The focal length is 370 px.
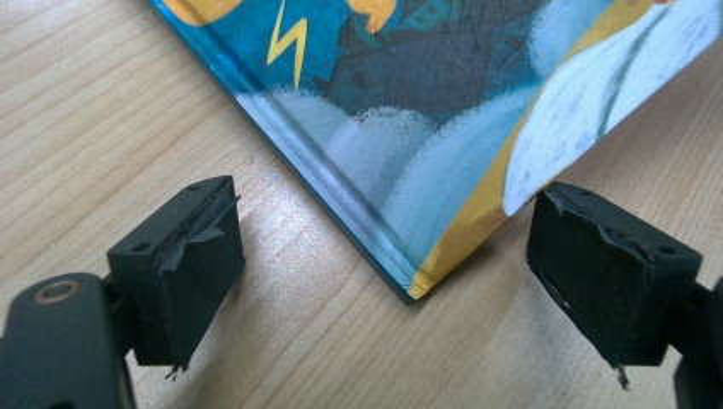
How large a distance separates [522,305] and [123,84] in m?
0.14

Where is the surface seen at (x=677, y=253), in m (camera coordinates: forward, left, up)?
(0.063, -0.054, -0.008)

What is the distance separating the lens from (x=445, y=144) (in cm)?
10.1

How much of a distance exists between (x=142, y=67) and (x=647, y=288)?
0.15m

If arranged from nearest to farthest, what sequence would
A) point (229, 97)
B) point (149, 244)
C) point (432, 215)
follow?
point (149, 244) → point (432, 215) → point (229, 97)

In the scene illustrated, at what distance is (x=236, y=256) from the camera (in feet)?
0.30

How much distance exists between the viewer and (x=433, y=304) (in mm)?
101

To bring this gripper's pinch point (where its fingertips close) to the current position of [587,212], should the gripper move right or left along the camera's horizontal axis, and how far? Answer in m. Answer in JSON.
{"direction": "right", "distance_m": 0.038}

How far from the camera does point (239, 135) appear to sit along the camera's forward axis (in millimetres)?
118

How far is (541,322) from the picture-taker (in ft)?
0.33

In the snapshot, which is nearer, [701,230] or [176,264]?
[176,264]

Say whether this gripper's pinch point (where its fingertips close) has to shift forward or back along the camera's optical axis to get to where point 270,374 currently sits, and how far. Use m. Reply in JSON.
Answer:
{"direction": "back", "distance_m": 0.020}

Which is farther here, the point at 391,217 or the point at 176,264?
the point at 391,217

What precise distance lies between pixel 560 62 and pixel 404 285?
76 millimetres

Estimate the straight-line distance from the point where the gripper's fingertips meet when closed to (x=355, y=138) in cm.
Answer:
2.5

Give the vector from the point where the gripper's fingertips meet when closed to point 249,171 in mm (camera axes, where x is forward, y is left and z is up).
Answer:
(1, 44, 12)

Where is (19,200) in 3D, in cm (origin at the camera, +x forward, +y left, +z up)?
(10.4, 9.6, 0.1)

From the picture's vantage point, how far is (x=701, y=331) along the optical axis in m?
0.06

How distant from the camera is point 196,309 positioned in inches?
2.82

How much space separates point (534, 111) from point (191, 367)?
11.0 cm

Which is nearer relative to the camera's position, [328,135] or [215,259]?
[215,259]

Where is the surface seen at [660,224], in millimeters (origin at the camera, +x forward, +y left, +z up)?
(117, -95, -6)

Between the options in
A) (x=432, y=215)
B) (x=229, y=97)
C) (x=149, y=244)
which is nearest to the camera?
(x=149, y=244)

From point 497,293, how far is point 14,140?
0.15 meters

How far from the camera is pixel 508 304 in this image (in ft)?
0.34

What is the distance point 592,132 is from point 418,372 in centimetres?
7.7

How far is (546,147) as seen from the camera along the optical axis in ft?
0.32
